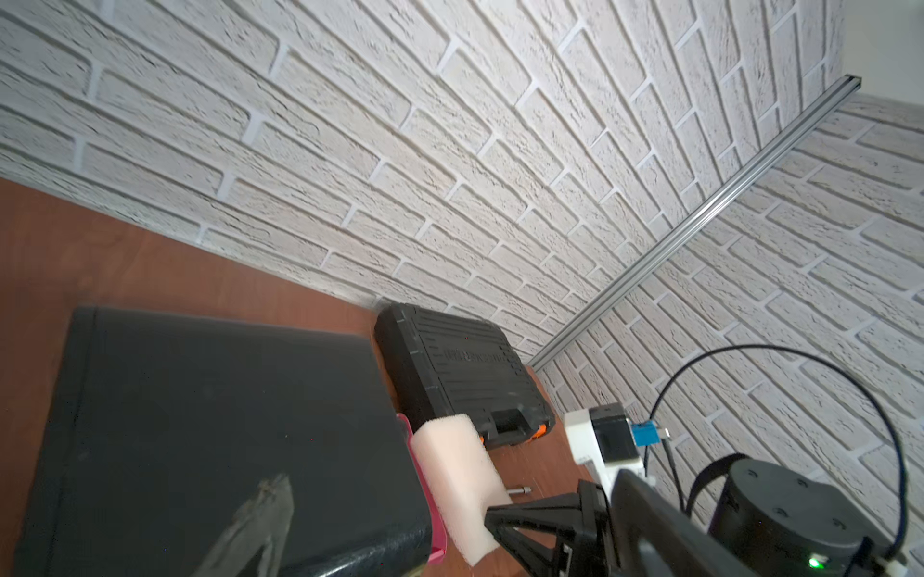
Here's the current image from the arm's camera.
The lateral move that lines the hand up with the white sponge is 0.2 inches right.
In camera coordinates, the white sponge has a depth of 12.4 inches.
